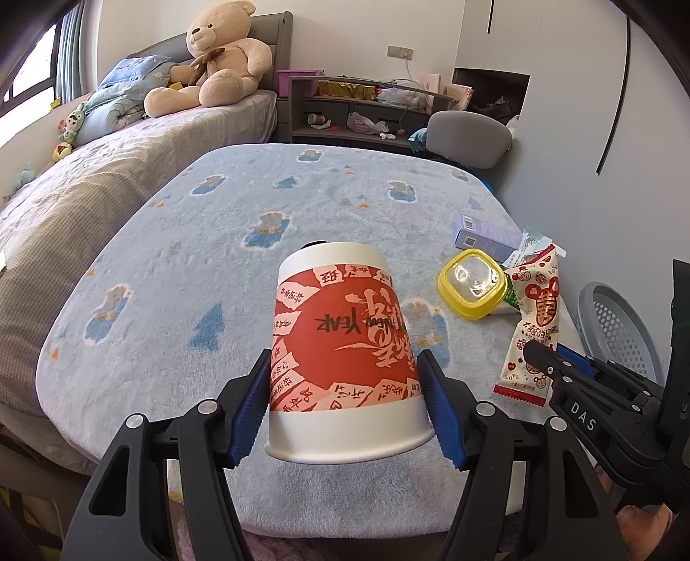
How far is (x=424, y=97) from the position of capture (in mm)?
1259

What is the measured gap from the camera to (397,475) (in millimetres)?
152

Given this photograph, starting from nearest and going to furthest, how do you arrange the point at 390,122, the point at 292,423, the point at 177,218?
the point at 292,423
the point at 177,218
the point at 390,122

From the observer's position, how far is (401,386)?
0.286ft

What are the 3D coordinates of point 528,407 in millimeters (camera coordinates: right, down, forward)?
(170, 105, 188)

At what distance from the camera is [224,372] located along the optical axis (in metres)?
0.193

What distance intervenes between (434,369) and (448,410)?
23mm

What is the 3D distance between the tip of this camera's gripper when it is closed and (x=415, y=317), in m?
0.139

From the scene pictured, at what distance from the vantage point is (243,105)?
927mm

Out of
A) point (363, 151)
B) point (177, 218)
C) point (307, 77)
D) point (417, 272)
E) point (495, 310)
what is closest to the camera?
point (495, 310)

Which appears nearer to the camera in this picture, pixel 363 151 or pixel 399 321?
pixel 399 321

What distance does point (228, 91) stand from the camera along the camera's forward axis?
809 mm

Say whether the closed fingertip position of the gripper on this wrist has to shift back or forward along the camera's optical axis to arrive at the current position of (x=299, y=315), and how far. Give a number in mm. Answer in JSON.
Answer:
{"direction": "back", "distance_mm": 34}

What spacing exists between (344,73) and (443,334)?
1.951 metres

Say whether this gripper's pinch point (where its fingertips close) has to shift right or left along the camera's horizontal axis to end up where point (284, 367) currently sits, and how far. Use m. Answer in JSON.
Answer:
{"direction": "left", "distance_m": 0.022}

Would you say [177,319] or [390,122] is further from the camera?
[390,122]

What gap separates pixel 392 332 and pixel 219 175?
1.640 feet

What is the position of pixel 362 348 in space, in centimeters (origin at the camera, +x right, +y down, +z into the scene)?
(0.5, 1.8, 8.8)

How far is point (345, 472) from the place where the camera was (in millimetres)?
152

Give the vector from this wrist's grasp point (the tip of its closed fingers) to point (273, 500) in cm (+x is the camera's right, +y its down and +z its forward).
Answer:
(-4.8, 10.1, 0.1)

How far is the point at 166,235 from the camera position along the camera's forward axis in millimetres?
304

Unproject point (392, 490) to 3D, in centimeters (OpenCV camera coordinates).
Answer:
(3.2, 13.4, 14.5)

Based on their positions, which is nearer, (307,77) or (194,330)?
(194,330)

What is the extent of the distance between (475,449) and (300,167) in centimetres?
52.2

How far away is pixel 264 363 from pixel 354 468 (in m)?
0.112

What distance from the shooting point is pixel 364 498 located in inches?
5.49

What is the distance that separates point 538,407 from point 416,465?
0.452ft
